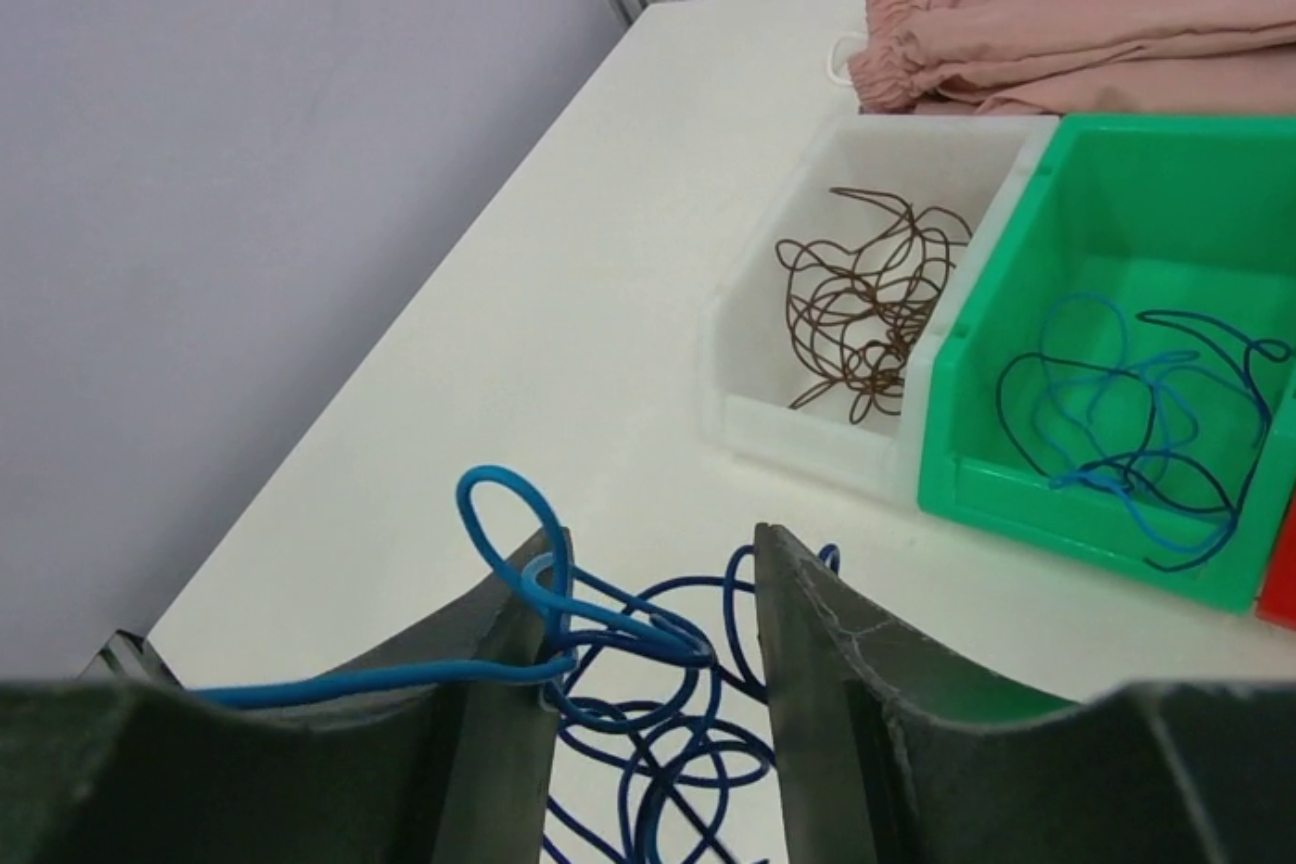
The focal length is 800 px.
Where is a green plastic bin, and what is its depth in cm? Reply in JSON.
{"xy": [1198, 214], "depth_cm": 34.6}
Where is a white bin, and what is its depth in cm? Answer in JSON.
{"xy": [952, 162], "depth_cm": 39.6}
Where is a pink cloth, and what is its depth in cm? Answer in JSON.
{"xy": [1013, 56], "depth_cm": 40.6}
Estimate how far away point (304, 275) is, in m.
0.645
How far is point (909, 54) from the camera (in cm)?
44.3
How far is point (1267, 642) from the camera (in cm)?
28.3
